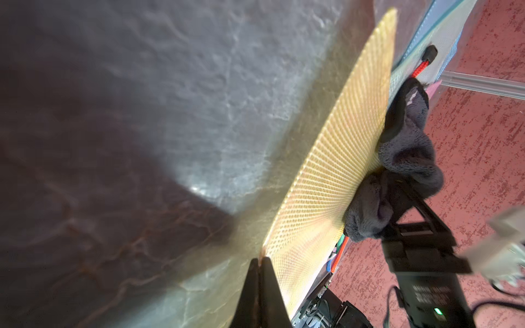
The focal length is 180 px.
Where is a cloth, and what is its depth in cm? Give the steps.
Pixel: (380, 204)
Opposite edges: (379, 157), (442, 184)
Size in the image = √((442 - 379)² + (184 - 157)²) = 69 px
Real size ≈ 8.6 cm
Depth = focal length · real size / size in the image = 180 · 8.6 / 69 = 22.4 cm
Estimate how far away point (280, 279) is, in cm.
14.3
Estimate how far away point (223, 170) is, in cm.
6.5
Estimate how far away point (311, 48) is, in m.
0.068
